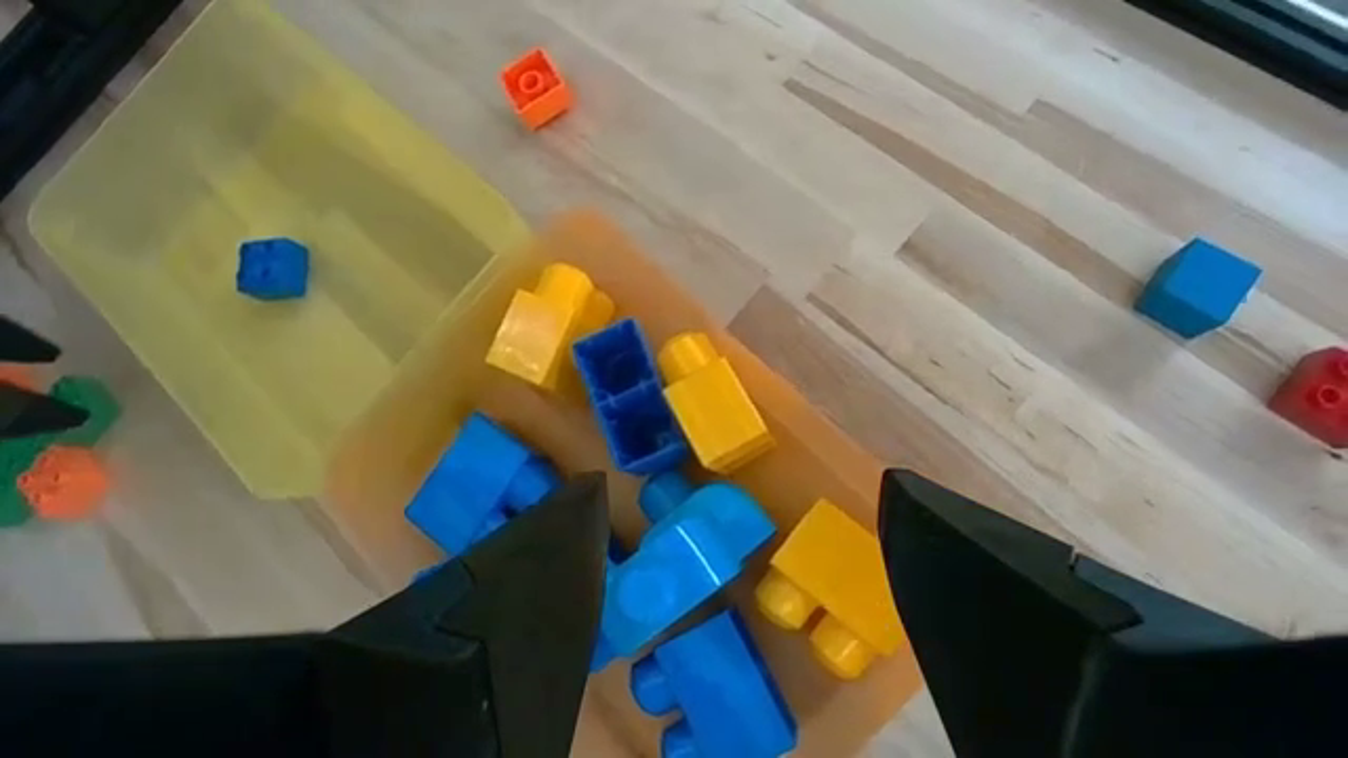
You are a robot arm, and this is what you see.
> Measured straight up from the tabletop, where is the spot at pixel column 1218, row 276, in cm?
3.1
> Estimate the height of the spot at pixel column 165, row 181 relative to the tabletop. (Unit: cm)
1.9
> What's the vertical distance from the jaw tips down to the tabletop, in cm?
24.1
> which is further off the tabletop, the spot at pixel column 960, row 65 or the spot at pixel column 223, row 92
spot at pixel column 223, row 92
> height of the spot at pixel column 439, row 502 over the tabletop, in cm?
3.4
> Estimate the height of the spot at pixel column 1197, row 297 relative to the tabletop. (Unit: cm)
3.1
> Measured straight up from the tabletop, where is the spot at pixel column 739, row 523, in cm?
3.6
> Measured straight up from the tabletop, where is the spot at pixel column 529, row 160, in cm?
0.0
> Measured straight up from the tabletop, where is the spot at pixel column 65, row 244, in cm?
5.2
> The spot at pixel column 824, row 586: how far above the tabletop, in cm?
3.5
